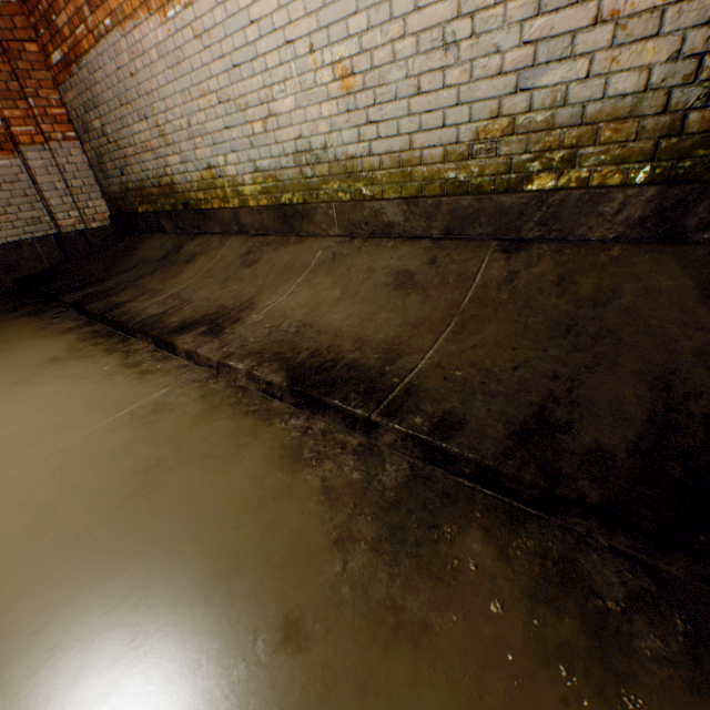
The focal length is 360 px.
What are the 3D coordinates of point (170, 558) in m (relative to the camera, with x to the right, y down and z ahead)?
(-0.56, 0.62, 1.08)

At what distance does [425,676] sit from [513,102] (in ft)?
7.74

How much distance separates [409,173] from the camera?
7.66 ft

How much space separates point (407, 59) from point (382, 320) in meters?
1.51

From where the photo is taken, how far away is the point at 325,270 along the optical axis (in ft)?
8.34

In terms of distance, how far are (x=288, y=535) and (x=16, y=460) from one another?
55.2 inches

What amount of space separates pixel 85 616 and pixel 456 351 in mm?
1535

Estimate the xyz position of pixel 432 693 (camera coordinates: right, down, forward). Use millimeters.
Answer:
(160, 703, 736)

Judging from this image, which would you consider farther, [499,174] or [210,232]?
[210,232]

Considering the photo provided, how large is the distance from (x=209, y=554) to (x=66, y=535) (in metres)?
0.55

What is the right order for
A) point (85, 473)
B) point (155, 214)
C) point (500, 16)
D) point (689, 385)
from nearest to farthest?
point (689, 385) < point (85, 473) < point (500, 16) < point (155, 214)

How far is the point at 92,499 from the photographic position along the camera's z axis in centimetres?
133

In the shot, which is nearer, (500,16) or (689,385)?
(689,385)

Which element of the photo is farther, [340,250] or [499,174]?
[340,250]

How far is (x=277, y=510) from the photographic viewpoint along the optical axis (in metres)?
1.18

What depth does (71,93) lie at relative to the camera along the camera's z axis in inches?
178

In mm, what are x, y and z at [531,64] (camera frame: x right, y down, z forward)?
(859, -1409, 1724)

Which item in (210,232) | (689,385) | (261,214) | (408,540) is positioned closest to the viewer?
(408,540)

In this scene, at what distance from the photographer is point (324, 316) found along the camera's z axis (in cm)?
214

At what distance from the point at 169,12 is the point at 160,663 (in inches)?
168

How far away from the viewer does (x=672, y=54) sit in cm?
145

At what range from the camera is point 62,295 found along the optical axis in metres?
3.71

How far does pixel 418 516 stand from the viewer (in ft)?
3.60
